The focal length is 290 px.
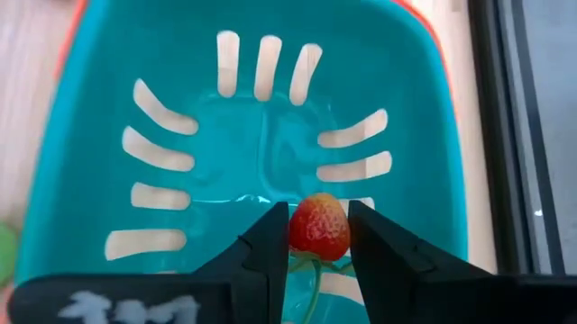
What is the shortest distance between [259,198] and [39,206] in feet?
0.424

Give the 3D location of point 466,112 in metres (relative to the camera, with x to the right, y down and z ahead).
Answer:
(0.155, -0.045, 0.254)

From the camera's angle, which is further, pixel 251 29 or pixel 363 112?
pixel 363 112

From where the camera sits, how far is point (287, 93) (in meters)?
0.221

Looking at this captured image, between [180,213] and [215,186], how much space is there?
0.094 ft

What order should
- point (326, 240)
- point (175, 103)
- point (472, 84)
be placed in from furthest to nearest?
point (472, 84) > point (175, 103) > point (326, 240)

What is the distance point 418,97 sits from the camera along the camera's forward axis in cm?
14.9

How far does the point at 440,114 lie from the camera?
0.136 metres

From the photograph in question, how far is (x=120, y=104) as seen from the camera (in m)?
0.135

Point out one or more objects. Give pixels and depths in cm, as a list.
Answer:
- small red toy strawberry [317, 226]: 9.4 cm

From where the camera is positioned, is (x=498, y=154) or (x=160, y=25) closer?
(x=160, y=25)

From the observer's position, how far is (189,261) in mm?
190

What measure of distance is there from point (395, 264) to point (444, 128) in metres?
0.092

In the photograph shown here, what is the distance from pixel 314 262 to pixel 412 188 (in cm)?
7.8

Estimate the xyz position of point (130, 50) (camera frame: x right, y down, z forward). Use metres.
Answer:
(-0.075, -0.053, 0.135)

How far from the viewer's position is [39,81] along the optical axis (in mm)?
192

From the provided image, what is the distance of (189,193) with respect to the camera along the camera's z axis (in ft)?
0.650

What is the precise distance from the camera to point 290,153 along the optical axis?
0.217 meters
